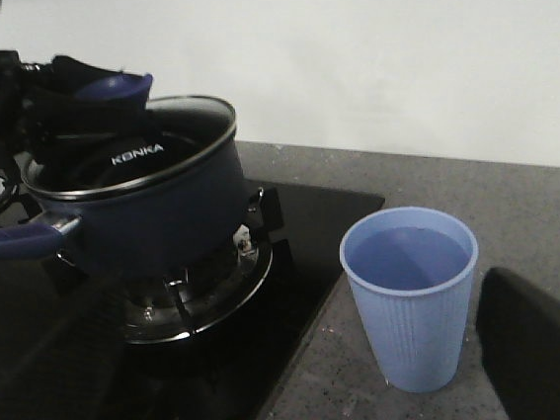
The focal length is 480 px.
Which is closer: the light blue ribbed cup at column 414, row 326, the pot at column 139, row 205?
the light blue ribbed cup
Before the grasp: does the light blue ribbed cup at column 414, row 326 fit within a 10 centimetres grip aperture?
yes
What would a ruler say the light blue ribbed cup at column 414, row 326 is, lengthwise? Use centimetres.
11.7 centimetres
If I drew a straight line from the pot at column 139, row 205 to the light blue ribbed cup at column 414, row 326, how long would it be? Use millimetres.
200 millimetres
